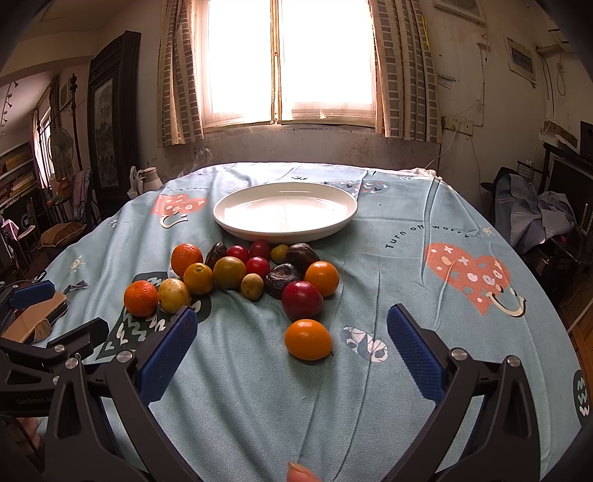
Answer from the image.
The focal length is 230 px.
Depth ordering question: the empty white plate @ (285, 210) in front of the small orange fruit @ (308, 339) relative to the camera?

no

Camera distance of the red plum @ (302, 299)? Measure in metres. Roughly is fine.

approximately 0.20m

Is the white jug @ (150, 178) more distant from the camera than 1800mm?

no

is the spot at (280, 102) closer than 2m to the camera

yes

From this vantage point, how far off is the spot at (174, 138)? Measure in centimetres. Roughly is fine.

approximately 107cm

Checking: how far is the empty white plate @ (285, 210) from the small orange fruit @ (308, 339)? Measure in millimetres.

approximately 306mm

